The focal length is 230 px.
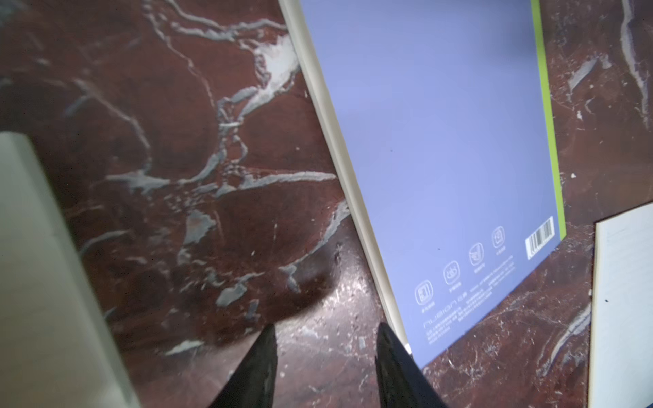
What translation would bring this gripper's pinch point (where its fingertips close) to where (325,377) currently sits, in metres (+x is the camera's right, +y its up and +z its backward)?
(0.000, -0.037, -0.026)

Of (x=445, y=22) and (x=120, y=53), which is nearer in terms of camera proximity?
(x=120, y=53)

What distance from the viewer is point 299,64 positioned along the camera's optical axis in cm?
10.1

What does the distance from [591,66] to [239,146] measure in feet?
0.801

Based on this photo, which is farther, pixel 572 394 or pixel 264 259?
pixel 572 394

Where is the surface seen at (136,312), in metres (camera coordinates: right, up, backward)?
(-0.076, -0.041, -0.091)

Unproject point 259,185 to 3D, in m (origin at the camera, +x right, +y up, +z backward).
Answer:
(-0.029, 0.007, -0.101)

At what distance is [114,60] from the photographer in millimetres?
81

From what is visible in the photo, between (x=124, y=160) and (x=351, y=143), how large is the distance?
0.299 ft

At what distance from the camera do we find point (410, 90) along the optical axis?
0.116m

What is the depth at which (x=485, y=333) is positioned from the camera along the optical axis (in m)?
0.156

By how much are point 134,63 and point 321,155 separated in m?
0.077

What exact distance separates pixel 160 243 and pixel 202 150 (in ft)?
0.128

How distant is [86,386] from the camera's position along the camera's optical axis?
3.43 inches

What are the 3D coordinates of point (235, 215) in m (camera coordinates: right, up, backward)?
(-0.039, -0.005, -0.099)

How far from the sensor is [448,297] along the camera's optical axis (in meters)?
0.138

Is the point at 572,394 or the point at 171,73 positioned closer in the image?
the point at 171,73

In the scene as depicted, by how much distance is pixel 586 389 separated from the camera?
20.6cm

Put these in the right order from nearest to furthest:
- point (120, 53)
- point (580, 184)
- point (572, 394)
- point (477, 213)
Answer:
point (120, 53), point (477, 213), point (580, 184), point (572, 394)

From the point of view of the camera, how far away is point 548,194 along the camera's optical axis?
16.0 centimetres

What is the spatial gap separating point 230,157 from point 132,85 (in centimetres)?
4.0

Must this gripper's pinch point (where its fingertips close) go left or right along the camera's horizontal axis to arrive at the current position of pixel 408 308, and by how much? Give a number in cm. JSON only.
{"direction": "right", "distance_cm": 4.7}

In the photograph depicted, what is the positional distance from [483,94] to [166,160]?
16.5 centimetres

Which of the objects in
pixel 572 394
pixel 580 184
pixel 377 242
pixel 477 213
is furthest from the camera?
pixel 572 394

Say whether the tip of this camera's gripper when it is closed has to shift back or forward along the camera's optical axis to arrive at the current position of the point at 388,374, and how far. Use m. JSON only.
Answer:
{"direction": "back", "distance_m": 0.018}

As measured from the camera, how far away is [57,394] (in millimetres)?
84

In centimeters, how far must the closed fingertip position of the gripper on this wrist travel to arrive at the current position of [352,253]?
3.8
